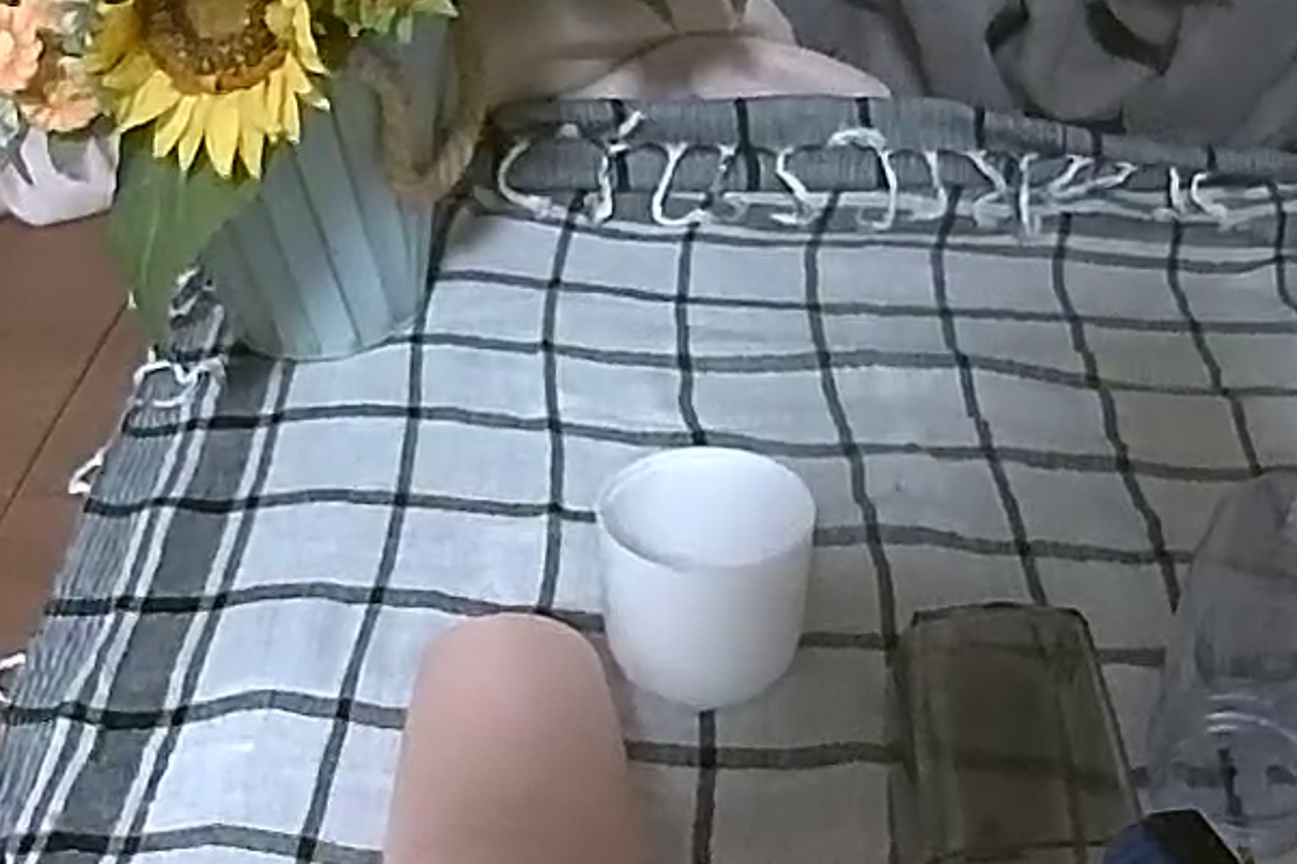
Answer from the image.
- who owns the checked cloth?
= Can't tell from the photo
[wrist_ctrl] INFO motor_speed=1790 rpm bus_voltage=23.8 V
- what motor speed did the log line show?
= The log line shows a motor speed of 1790 rpm.
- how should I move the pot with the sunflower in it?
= Grip it by the body and keep it upright so the flowers don't catch or tip it over.
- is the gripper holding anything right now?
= Nothing that I can see
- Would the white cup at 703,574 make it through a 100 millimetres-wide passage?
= yes
